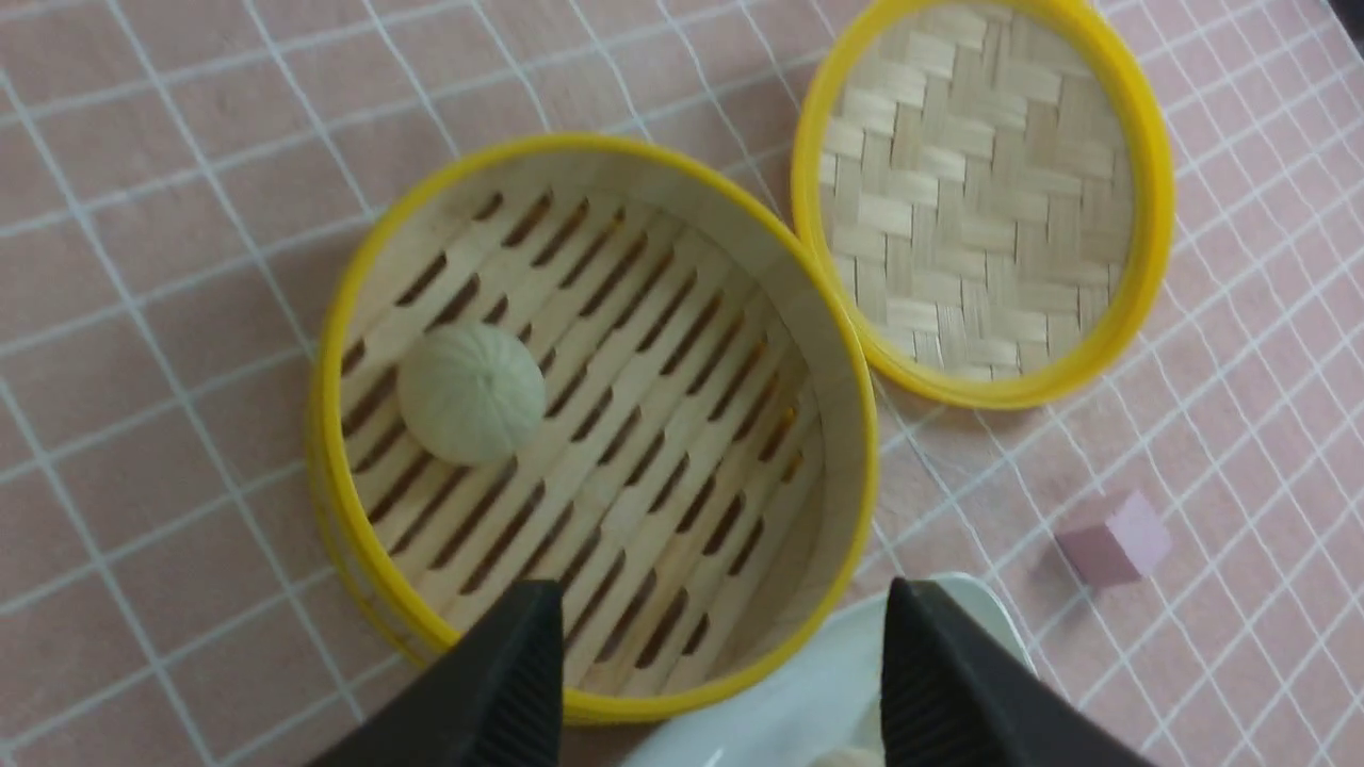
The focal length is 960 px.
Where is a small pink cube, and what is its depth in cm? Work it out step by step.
Pixel: (1115, 541)
Edges: (1077, 569), (1153, 509)
Size in the image = √((1153 - 1077)² + (569 - 509)²) = 97 px
True size ≈ 4.9 cm
Depth = focal length × true size / size in the image = 960 × 4.9 / 97 = 48.5 cm
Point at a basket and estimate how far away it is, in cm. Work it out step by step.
Pixel: (684, 493)
Edges: (327, 323), (866, 532)
Size in the image = √((866 - 327)² + (532 - 323)²) = 578 px
True size ≈ 21.7 cm
Depth = focal length × true size / size in the image = 960 × 21.7 / 578 = 36.0 cm
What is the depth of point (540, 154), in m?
0.379
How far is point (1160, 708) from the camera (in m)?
0.509
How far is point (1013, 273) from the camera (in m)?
0.530
